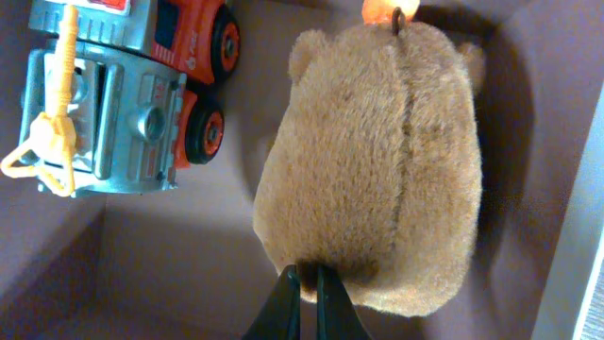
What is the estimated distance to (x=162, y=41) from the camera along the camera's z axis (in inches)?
4.50

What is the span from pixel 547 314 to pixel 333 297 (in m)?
0.065

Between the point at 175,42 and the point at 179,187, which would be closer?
the point at 175,42

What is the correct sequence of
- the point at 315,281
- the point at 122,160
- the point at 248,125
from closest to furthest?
the point at 315,281 → the point at 122,160 → the point at 248,125

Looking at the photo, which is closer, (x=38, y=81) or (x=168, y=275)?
(x=38, y=81)

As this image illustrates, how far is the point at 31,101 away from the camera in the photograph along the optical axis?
0.343 feet

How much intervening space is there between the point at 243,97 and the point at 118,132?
7.5 centimetres

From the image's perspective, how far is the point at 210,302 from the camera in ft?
0.586

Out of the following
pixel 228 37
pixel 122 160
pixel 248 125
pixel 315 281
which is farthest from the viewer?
pixel 248 125

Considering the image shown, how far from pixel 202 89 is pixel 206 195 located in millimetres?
59

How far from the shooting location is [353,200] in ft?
0.293

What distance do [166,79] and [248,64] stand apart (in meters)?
0.059

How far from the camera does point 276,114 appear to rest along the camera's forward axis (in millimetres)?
169

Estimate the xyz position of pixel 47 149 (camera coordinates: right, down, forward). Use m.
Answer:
(-0.079, -0.006, 0.096)

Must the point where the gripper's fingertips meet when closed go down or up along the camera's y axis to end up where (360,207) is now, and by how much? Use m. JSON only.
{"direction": "up", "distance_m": 0.024}

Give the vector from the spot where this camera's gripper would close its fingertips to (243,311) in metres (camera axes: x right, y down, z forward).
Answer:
(-0.032, 0.048, 0.083)

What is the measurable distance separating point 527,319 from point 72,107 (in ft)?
0.523

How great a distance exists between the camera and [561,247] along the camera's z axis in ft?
0.276

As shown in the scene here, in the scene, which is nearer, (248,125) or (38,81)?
(38,81)

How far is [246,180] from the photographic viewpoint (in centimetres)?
17.2

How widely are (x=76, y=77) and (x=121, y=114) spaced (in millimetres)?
17

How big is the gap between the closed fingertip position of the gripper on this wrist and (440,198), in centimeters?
4.9

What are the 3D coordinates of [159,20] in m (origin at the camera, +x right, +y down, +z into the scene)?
(-0.051, -0.055, 0.112)

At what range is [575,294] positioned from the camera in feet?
0.270

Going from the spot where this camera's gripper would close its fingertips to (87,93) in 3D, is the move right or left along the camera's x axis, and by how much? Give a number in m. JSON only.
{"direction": "left", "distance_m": 0.071}

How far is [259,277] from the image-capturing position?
175mm

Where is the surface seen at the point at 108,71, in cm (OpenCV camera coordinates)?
(-6.5, -3.3, 10.3)
